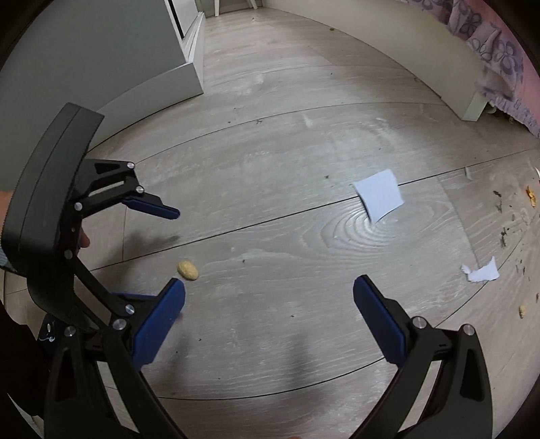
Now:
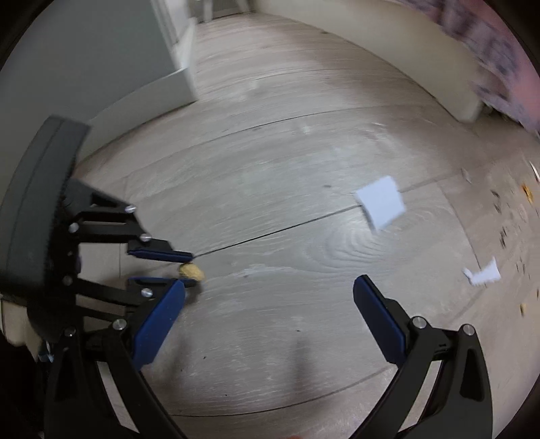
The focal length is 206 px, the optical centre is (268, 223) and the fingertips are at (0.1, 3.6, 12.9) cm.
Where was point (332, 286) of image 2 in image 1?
[328, 273]
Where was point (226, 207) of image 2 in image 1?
[227, 195]
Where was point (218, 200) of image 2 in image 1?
[219, 188]
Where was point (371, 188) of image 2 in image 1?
[370, 181]
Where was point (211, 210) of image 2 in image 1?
[211, 198]
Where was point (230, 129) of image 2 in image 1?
[234, 121]
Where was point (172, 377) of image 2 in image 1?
[167, 359]
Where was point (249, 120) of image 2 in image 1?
[253, 113]
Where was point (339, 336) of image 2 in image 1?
[332, 323]
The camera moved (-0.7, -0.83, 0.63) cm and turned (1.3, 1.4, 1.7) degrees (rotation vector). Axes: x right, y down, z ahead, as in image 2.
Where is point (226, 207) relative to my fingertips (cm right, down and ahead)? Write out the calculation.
Same point in image 1: (227, 195)
Lens distortion: small
Corrected for the turn = (227, 195) rotated by (-1.3, -1.4, -1.7) degrees = (221, 201)
Shift in y = 201 - 207 = -6 px, too small to triangulate
Depth by eye ≈ 22.6 cm
Right of the camera = (x - centre x) × depth / focal length = (226 - 268) × 22.6 / 206 = -4.6 cm
Down from the camera = (y - centre y) × depth / focal length = (207 - 223) × 22.6 / 206 = -1.8 cm
From the fingertips = (right, down, depth) - fingertips = (-4.6, -1.8, 22.6) - (0.1, 3.6, 12.9) = (-4.7, -5.4, 9.7) cm
Would the fingertips close on that exact spot? no
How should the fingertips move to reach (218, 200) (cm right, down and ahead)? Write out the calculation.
Same point in image 1: (219, 188)
Lens distortion: small
Corrected for the turn = (219, 188) rotated by (-1.3, -1.4, -1.7) degrees = (213, 194)
Shift in y = 194 - 200 = -6 px, too small to triangulate
Depth by eye ≈ 23.1 cm
Right of the camera ≈ -5.7 cm
Down from the camera ≈ -2.7 cm
From the fingertips = (right, down, depth) - fingertips = (-5.7, -2.7, 23.1) - (0.1, 3.6, 12.9) = (-5.8, -6.3, 10.2) cm
Would the fingertips close on that exact spot? no
